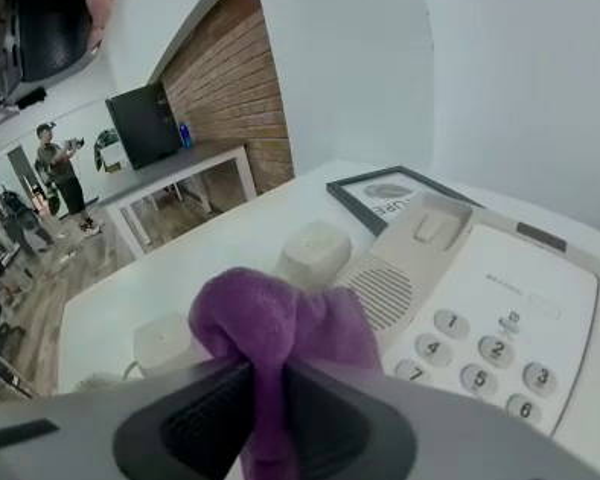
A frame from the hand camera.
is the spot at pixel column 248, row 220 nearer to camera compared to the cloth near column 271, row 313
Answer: no
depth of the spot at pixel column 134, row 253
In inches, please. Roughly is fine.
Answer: around 39 in
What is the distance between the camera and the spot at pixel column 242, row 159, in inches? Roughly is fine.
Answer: around 48 in
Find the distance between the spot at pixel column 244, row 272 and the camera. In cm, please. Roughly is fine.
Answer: around 11 cm
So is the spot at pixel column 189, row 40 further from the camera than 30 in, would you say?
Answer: yes
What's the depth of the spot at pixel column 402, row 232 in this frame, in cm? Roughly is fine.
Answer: around 18 cm
